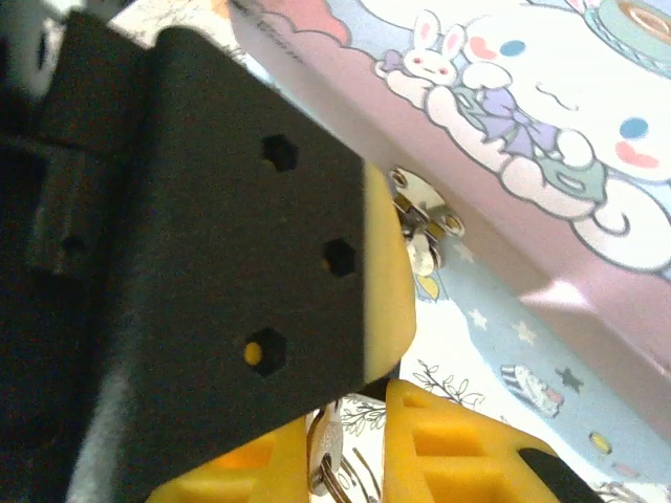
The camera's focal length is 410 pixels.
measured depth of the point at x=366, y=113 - 0.09 meters
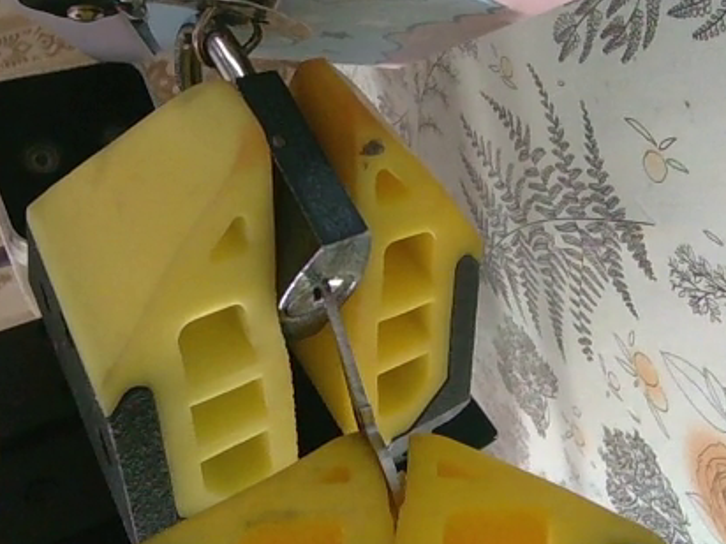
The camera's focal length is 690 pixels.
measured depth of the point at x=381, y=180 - 0.09 meters
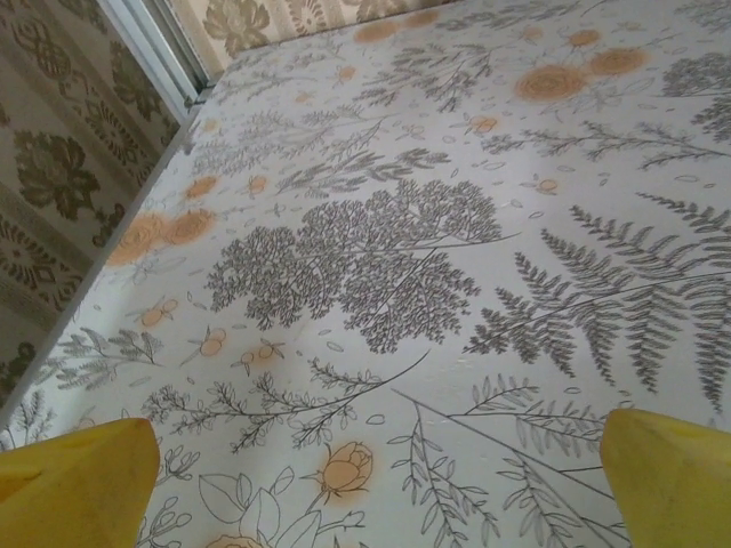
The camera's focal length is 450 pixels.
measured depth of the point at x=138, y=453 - 0.09 meters
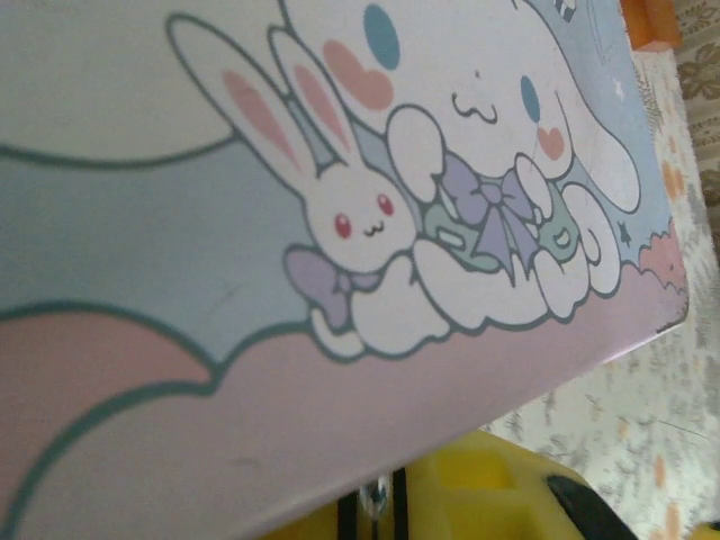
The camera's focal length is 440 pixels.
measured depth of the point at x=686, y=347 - 0.38 meters
